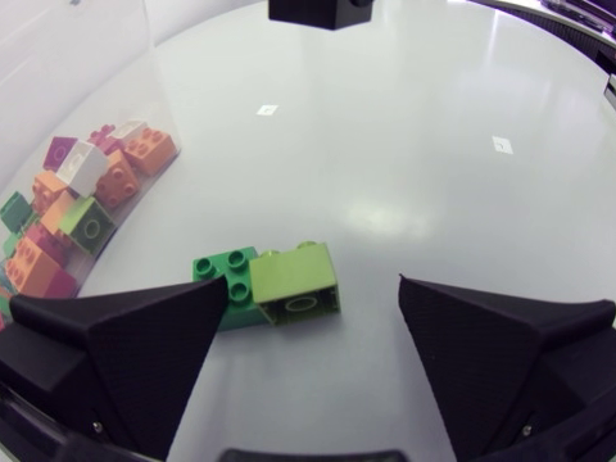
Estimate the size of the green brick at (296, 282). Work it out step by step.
Real size ~ 3.0 cm
Opposite edges: (253, 293), (334, 274)
Size in pixels = sqrt((334 - 253)**2 + (293 - 274)**2) = 83 px
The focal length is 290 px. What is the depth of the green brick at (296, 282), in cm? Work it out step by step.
Depth = focal length * real size / size in pixels = 290 * 3.0 / 83 = 10.5 cm
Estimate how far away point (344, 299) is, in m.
0.129
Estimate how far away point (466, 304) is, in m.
0.061
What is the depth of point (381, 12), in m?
0.445
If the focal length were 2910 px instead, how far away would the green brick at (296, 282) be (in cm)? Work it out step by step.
Depth = focal length * real size / size in pixels = 2910 * 3.0 / 83 = 105.2 cm
